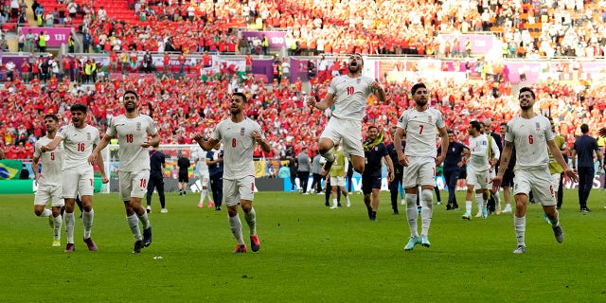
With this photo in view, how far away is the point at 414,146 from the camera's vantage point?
1747 cm

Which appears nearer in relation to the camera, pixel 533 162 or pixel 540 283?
pixel 540 283

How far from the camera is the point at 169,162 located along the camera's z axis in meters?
50.0

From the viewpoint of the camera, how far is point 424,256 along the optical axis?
1597 cm

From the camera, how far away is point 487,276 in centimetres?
1320

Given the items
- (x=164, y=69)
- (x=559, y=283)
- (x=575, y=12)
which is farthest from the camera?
(x=575, y=12)

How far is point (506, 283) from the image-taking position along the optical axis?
12.4m

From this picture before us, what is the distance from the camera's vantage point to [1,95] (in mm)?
53750

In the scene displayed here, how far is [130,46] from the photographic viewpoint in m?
60.2

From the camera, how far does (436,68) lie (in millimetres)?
64750

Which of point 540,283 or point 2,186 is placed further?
point 2,186

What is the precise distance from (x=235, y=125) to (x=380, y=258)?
312 cm

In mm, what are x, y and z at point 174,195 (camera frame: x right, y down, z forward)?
(-5358, 1839, 45000)

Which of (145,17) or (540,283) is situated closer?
(540,283)

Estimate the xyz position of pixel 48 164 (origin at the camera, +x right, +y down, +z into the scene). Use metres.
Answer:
(-4.64, 0.23, 19.67)

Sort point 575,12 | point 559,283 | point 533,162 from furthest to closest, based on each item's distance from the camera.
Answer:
1. point 575,12
2. point 533,162
3. point 559,283

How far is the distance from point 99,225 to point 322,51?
40.7m

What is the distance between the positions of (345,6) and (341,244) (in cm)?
5152

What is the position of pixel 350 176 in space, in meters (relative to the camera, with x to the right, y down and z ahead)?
(1.62, 0.85, 36.44)

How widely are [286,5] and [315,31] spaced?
380cm

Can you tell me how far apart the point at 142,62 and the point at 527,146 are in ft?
147

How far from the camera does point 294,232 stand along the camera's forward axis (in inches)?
878

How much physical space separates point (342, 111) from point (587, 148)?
14.3 m
